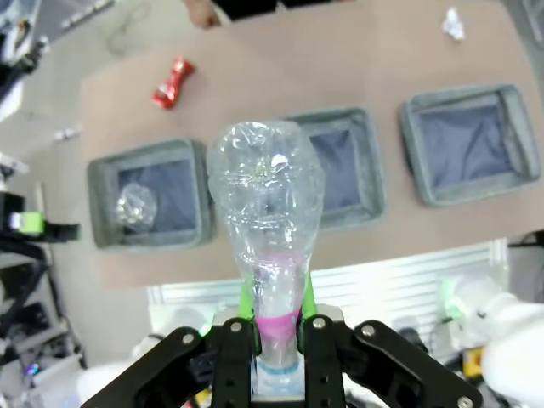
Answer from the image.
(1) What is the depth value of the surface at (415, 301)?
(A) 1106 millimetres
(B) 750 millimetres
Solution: B
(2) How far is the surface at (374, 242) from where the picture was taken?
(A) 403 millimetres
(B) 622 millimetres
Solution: B
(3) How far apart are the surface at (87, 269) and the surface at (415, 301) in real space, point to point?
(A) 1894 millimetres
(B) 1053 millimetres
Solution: A
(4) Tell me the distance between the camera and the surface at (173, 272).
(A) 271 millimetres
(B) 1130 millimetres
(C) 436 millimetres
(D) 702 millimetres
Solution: D
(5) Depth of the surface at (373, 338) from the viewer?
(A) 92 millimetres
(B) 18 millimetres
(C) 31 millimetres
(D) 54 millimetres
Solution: A
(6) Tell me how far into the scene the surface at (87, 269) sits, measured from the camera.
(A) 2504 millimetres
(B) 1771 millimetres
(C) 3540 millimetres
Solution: B
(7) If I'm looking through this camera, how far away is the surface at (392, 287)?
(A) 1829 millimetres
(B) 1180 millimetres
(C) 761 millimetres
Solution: C
